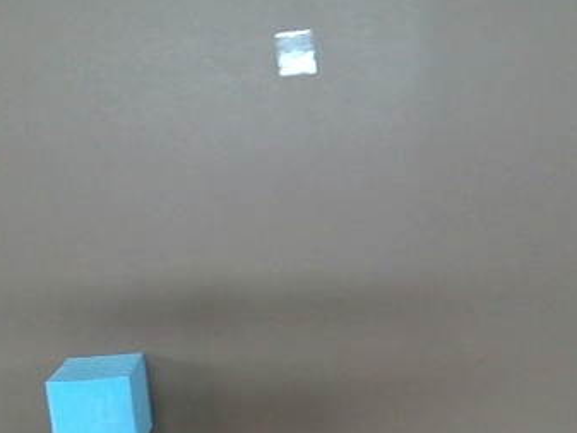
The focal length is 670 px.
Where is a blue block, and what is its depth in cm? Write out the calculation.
Location: (96, 394)
Edges: (50, 411), (147, 403)
Apparent size = √((147 - 50)² + (411 - 403)²) = 97 px
Actual size ≈ 7.1 cm
Depth = focal length · actual size / apparent size = 670 · 7.1 / 97 = 49.0 cm
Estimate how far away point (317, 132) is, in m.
0.485
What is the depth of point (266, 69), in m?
0.474
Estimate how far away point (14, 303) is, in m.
0.518
